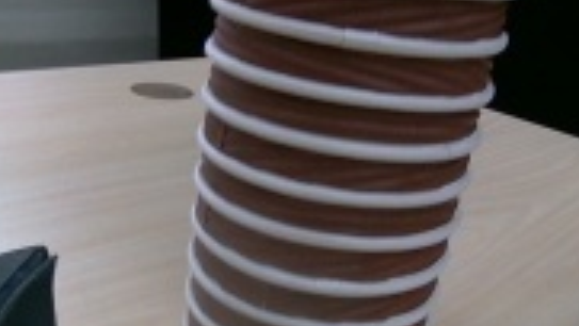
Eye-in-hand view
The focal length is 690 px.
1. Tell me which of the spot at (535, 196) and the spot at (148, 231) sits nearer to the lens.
the spot at (148, 231)
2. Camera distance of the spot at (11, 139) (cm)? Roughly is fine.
40 centimeters
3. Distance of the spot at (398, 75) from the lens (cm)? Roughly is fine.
18 centimeters
